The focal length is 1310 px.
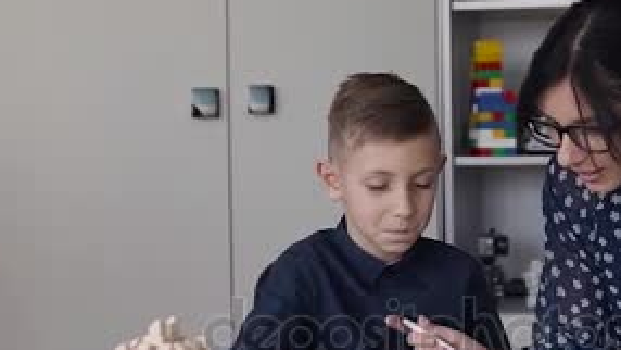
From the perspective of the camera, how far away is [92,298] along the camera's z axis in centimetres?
305

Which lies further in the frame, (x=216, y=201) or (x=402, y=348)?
(x=216, y=201)

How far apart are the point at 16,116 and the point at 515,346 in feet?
4.14

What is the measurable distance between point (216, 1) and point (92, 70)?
1.09 ft

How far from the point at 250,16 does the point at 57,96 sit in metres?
0.50

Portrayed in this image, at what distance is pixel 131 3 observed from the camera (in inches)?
118

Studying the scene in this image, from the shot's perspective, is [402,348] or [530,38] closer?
[402,348]

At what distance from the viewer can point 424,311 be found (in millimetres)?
1717

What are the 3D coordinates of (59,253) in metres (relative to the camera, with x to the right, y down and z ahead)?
(-0.57, 0.18, 3.06)

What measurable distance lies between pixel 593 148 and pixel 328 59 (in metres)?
1.38

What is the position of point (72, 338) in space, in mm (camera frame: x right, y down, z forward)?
(-547, 376, 3062)

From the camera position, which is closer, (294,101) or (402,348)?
(402,348)

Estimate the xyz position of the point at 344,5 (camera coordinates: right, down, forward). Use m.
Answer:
(0.07, -0.37, 2.88)

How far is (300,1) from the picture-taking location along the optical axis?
9.52 ft

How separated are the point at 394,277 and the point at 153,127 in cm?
138

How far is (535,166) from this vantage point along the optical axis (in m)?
3.07

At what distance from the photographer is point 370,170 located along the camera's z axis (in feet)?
5.41

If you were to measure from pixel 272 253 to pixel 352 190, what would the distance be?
127cm

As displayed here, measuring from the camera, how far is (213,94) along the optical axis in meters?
2.94

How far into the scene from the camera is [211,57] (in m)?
2.95

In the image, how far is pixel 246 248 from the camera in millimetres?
2949
